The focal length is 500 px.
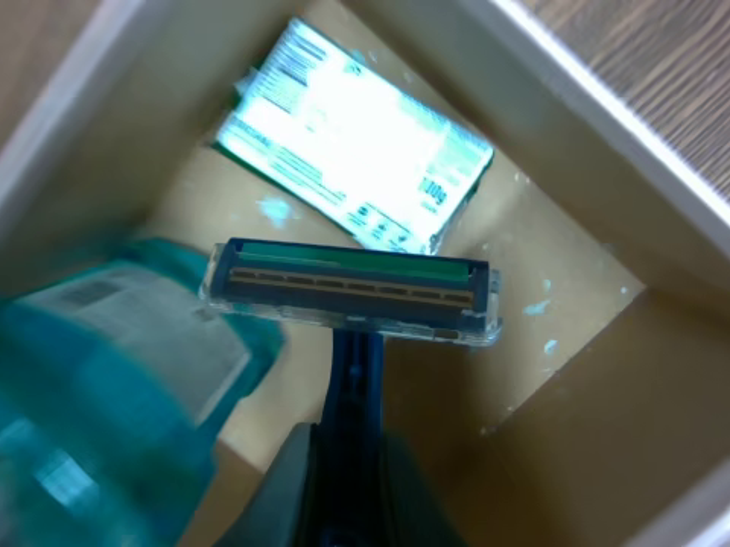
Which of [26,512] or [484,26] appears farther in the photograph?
[484,26]

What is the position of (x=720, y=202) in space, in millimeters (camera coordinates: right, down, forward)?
(77, -15, 110)

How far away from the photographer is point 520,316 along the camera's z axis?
0.215m

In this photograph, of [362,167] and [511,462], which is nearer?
[362,167]

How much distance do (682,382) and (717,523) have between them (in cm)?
4.8

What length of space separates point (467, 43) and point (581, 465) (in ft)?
0.461

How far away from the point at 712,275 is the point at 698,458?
0.164 feet

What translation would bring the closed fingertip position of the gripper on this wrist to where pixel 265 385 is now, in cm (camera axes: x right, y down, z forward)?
(-4.0, 1.7, 12.9)

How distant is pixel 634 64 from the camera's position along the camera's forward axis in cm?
19.7

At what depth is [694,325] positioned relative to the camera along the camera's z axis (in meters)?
0.175

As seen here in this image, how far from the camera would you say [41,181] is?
4.75 inches

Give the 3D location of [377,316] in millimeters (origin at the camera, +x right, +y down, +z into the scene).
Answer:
(2, 7, 78)

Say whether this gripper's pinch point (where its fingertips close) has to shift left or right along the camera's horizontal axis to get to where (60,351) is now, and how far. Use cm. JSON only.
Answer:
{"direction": "left", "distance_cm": 6.2}

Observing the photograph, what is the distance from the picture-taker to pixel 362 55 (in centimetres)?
19.7

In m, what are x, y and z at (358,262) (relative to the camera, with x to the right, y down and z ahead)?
(-0.001, -0.002, 0.083)

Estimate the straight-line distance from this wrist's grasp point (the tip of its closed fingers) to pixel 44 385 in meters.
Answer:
0.060

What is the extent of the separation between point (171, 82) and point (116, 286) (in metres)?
0.063

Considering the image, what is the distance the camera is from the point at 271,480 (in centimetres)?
6.9

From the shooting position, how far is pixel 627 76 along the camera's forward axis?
198mm

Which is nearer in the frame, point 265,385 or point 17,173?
point 17,173

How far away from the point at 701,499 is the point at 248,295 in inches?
5.05

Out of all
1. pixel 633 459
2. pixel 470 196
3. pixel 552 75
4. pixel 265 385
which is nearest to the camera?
pixel 552 75

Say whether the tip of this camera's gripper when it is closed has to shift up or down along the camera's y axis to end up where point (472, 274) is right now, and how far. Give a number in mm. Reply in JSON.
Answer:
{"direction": "up", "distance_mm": 34}

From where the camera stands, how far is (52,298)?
0.412ft

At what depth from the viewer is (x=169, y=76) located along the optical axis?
0.450 feet

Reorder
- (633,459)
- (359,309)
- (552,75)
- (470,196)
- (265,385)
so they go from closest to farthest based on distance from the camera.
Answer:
(359,309)
(552,75)
(633,459)
(470,196)
(265,385)

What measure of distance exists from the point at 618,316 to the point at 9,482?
21.5cm
